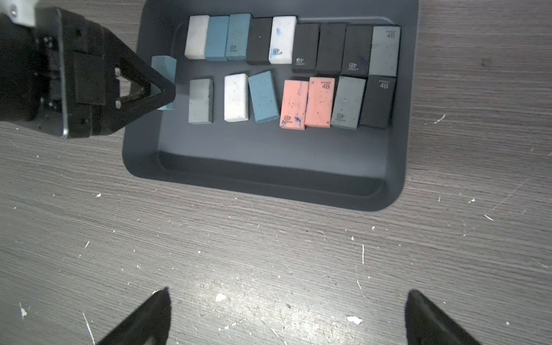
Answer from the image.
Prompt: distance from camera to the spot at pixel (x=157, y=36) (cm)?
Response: 27.3 centimeters

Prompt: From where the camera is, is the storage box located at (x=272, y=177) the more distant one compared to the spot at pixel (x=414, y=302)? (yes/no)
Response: yes

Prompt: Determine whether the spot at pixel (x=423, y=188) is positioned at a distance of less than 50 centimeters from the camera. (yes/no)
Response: yes

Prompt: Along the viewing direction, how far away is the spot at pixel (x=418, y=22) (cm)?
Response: 18.7 centimeters

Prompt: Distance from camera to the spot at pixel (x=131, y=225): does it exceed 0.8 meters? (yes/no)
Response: no

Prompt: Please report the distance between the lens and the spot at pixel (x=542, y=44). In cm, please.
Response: 18.8 centimeters

